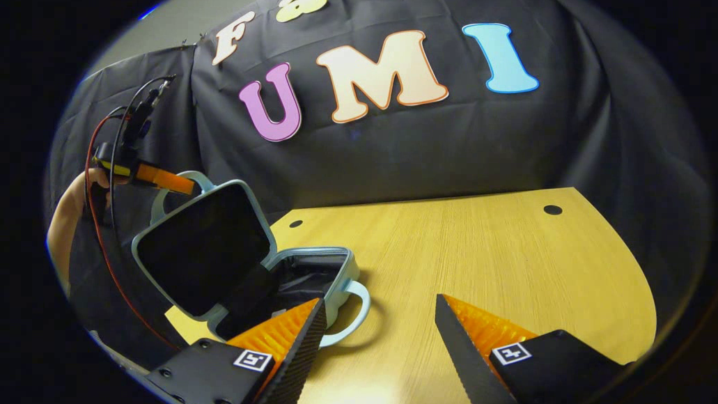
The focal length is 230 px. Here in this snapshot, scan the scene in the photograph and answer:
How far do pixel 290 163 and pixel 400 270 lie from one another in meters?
0.60

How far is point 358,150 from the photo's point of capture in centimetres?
71.2

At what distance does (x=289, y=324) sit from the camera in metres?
0.10

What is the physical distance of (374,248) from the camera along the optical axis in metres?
0.55

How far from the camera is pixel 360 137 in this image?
2.259ft

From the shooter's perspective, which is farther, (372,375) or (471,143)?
(471,143)

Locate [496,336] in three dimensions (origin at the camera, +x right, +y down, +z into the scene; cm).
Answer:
(6.6, 7.6, 7.5)

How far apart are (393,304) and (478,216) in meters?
0.36

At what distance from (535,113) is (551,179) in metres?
0.26

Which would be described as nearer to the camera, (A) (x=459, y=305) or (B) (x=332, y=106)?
(A) (x=459, y=305)

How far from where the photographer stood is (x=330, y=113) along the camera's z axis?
2.216 feet

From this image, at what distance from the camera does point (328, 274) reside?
46.9 centimetres

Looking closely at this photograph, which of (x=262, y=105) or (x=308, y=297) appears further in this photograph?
(x=262, y=105)

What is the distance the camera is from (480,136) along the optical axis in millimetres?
560

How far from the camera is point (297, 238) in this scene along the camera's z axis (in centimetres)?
70.5

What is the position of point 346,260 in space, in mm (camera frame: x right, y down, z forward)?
(-24, 123, 399)

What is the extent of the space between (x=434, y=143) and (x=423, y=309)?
0.52m
